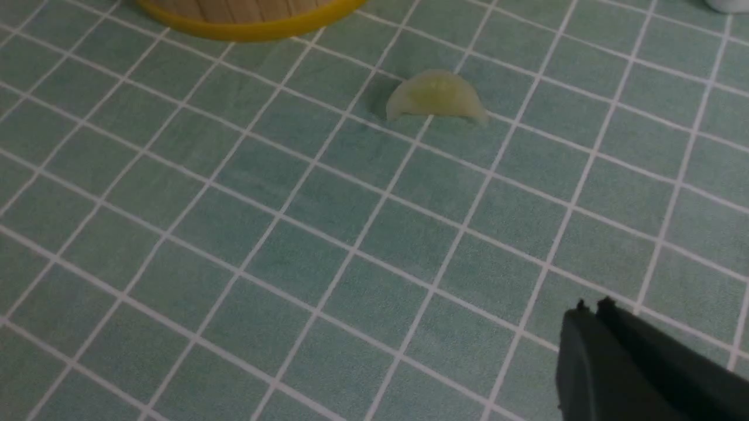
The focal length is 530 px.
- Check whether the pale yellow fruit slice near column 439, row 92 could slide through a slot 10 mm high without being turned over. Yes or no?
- No
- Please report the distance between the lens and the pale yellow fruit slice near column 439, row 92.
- It's roughly 315 mm from the lens.
